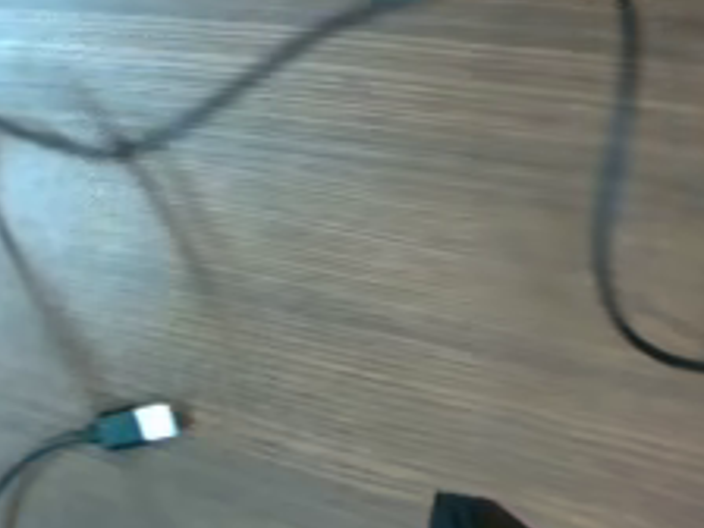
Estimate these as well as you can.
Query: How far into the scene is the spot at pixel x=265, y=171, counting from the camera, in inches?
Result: about 14.3in
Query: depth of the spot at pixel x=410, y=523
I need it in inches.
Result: about 13.6in
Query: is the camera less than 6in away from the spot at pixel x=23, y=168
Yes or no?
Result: no
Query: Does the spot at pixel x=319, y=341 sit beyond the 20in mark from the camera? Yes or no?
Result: no
